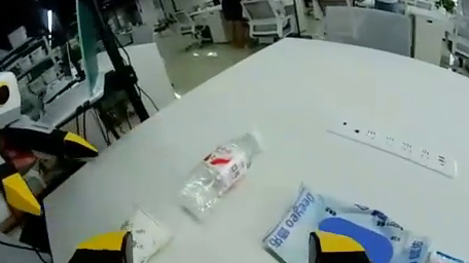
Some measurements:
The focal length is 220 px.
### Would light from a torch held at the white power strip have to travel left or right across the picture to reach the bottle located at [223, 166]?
left

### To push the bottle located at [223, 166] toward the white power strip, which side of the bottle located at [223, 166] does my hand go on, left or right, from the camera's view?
left

